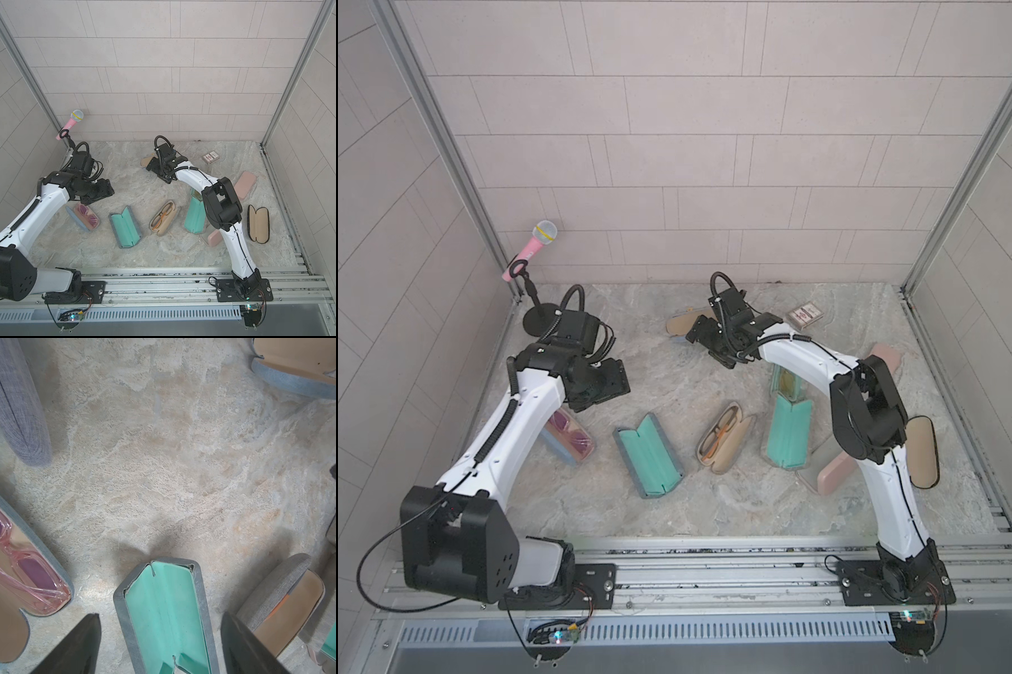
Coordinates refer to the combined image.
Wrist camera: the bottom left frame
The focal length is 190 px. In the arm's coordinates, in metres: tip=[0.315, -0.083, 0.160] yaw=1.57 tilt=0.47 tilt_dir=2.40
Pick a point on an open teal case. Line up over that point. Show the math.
Open teal case: pixel (168, 631)
Where the gripper would land: (124, 541)
Offset right in the image ~ 0.056 m
Offset up in the image ~ -0.123 m
Image right, in the arm's axes = (cos(yaw), sin(yaw)) = (cos(1.57), sin(1.57)) = (0.001, 1.000)
Image up, in the arm's axes = (-sin(yaw), cos(yaw)) = (-1.000, 0.001)
Move = offset right * image right + offset up * image up = 0.056 * (0.001, 1.000) + (-0.123) * (-1.000, 0.001) = (0.123, 0.056) m
Target = tip + move = (0.315, -0.083) + (0.123, 0.056) = (0.438, -0.027) m
Distance to move = sqrt(0.123**2 + 0.056**2) = 0.135 m
Already lined up (within 0.02 m)? 0.135 >= 0.02, so no
